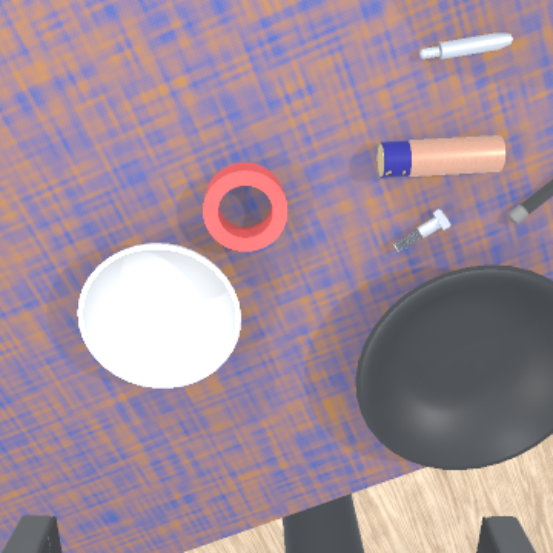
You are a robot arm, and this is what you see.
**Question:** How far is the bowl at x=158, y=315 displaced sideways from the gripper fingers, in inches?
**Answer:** Roughly 2.9 in left.

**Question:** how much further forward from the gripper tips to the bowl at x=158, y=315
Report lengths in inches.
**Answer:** 10.5 in.

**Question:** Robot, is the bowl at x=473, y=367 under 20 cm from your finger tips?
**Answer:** No.

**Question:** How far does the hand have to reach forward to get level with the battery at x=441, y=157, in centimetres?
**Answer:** The battery at x=441, y=157: 25.8 cm.

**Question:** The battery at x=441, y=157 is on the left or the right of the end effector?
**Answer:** Should be right.

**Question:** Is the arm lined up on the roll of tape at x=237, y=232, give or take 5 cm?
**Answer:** Yes.

